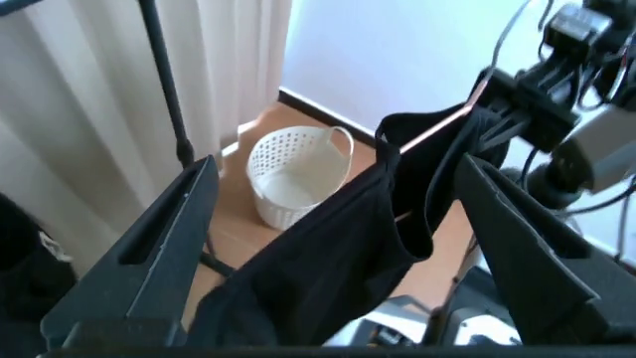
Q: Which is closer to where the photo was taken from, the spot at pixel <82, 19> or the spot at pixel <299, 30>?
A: The spot at pixel <82, 19>.
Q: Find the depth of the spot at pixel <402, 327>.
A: 1.08 meters.
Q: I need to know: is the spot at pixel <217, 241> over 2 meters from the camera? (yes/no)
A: No.
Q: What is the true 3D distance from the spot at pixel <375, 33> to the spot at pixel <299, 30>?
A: 0.40 meters.
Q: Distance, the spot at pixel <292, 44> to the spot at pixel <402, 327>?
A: 1.38 meters.
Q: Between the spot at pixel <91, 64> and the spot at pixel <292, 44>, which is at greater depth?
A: The spot at pixel <292, 44>.
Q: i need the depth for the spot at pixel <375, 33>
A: 1.39 meters.
